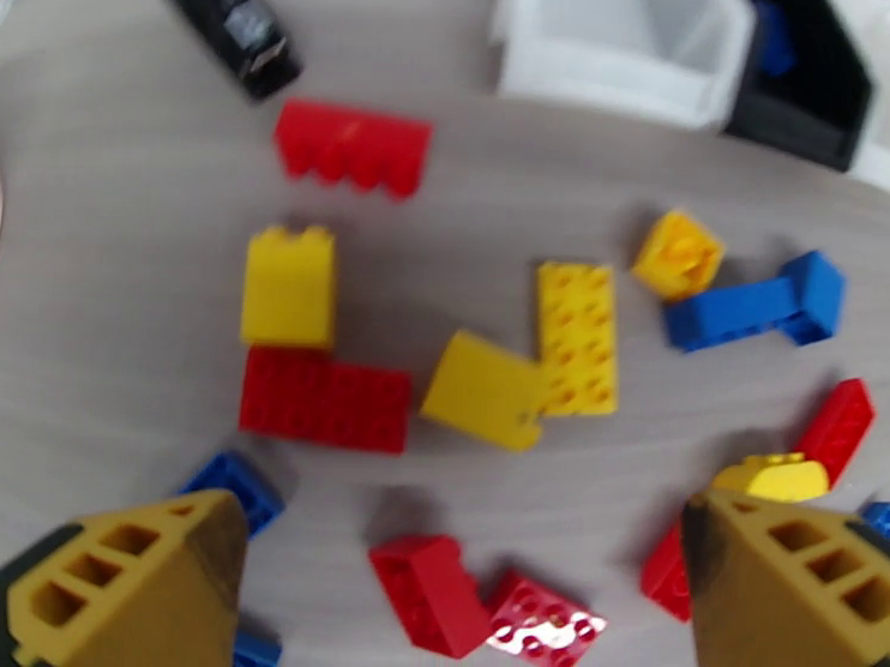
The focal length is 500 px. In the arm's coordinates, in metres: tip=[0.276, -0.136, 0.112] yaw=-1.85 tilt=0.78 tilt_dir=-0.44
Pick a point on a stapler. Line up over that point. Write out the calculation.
Stapler: pixel (233, 22)
Spot straight below the gripper: (416, 480)
Gap right in the image ≈ -0.094 m
Gap up in the image ≈ 0.190 m
Image right, in the arm's axes = (cos(yaw), sin(yaw)) = (cos(-1.85), sin(-1.85)) = (-0.276, -0.961)
Image up, in the arm's axes = (-sin(yaw), cos(yaw)) = (0.961, -0.276)
Move = gap right · image right + gap up · image up = -0.094 · (-0.276, -0.961) + 0.190 · (0.961, -0.276) = (0.209, 0.038) m
Goal = tip + move = (0.276, -0.136) + (0.209, 0.038) = (0.485, -0.098) m
Length of the move = √(0.209² + 0.038²) = 0.212 m
Lined up before the move (within 0.02 m)? 0.212 ≥ 0.02, so no
